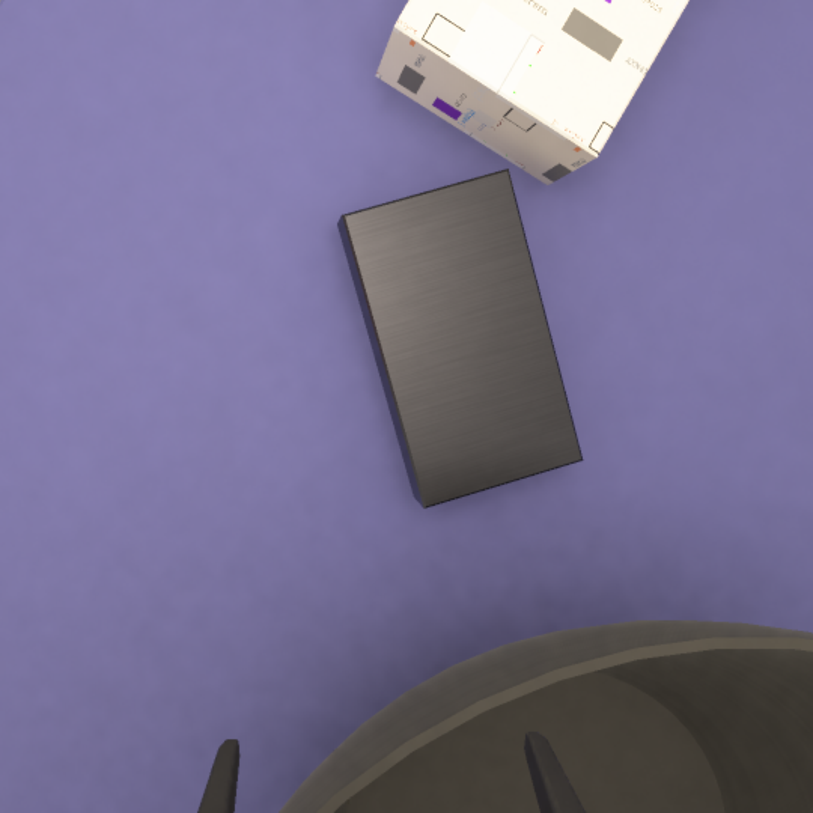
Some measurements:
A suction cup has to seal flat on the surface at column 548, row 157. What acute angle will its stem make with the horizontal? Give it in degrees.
0
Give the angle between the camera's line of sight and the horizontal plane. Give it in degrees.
79
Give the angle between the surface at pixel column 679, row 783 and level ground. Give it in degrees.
0
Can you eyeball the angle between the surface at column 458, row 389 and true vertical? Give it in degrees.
90
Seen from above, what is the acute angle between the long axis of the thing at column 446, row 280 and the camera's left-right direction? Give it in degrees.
74
